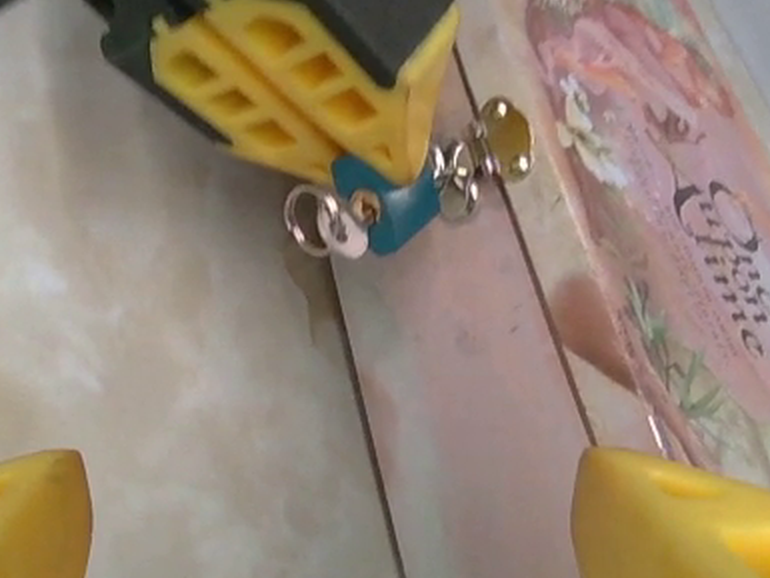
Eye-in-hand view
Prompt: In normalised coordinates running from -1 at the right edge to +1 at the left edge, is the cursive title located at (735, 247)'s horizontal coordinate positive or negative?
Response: Negative.

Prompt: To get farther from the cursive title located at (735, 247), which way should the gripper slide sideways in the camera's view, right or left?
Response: Left.

